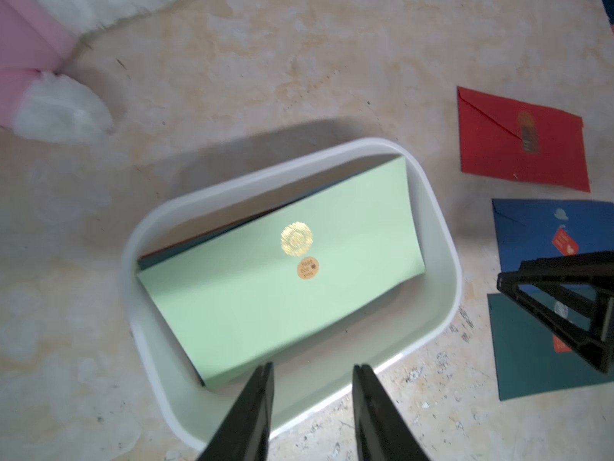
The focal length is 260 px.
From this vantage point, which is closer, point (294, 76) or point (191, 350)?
point (191, 350)

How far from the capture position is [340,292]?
22.7 centimetres

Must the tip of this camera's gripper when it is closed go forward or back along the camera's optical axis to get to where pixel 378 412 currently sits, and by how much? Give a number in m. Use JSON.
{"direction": "back", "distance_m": 0.025}

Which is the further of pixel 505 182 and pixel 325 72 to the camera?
pixel 505 182

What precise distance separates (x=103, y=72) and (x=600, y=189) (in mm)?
642

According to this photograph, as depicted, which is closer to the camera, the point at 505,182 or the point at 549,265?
the point at 549,265

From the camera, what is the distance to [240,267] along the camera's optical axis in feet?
0.631

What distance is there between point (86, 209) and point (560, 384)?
535 mm

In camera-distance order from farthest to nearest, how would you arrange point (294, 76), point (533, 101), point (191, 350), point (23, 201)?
point (533, 101)
point (294, 76)
point (23, 201)
point (191, 350)

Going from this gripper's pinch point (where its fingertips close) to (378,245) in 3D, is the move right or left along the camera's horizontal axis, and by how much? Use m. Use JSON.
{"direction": "right", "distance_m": 0.059}

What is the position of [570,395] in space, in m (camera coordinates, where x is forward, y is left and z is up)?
(0.297, -0.320, -0.188)

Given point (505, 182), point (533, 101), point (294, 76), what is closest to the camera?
point (294, 76)

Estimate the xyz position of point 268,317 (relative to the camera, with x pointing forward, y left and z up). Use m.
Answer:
(0.212, 0.031, -0.066)

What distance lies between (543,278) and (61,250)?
0.400m

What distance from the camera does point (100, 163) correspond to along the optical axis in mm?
236

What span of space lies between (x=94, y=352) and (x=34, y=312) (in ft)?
0.177

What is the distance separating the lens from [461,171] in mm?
315

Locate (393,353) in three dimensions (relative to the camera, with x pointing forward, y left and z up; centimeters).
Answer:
(19.9, -6.8, -9.1)

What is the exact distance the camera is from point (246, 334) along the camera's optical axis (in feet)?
0.691

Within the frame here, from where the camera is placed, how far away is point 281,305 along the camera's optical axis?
213 millimetres

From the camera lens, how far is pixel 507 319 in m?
0.295

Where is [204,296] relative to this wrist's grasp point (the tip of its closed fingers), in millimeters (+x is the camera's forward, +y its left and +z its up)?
(94, 78, 6)

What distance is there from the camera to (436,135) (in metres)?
0.316

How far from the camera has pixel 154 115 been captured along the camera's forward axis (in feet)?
0.824

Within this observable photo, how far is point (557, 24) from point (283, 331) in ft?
2.007

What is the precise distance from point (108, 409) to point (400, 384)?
0.847 feet

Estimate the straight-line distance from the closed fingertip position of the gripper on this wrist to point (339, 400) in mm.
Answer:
184
